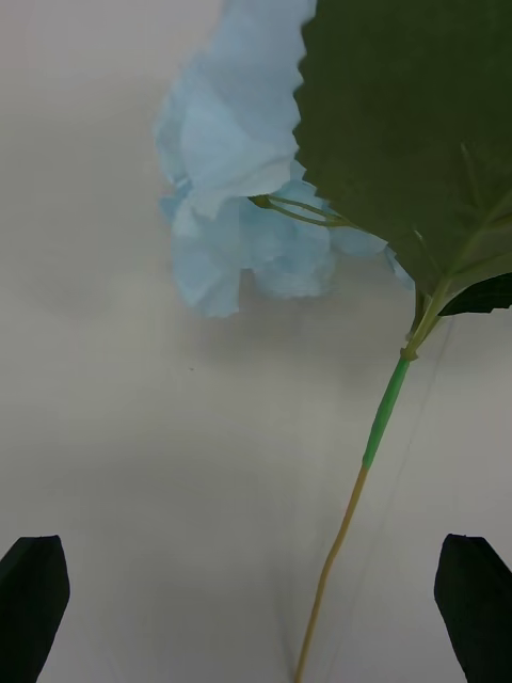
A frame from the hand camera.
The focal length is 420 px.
Prompt: Could you estimate how far the stem at pixel (x=378, y=427) is from the camera?
Response: 7.7 inches.

Prompt: Quick one: depth of pixel (x=158, y=474)?
Response: 7.0 inches.

Prompt: Depth order question: does pixel (x=208, y=310) come after pixel (x=29, y=367) going away from the camera?
Response: No.

Prompt: Identify the one closer to the camera: pixel (x=400, y=392) or pixel (x=147, y=297).
Response: Pixel (x=147, y=297).

Prompt: What distance separates pixel (x=147, y=297) from the stem at pixel (x=378, y=427)?
Response: 4.7 inches.

Prompt: How far away does pixel (x=202, y=403) sit from the point where this was shot?
Response: 7.0 inches.

Prompt: How far do you reckon pixel (x=202, y=403) is from pixel (x=246, y=304)?
Response: 1.8 inches.

Prompt: Between pixel (x=208, y=310) and pixel (x=29, y=367), what's the distance?
Response: 3.4 inches.

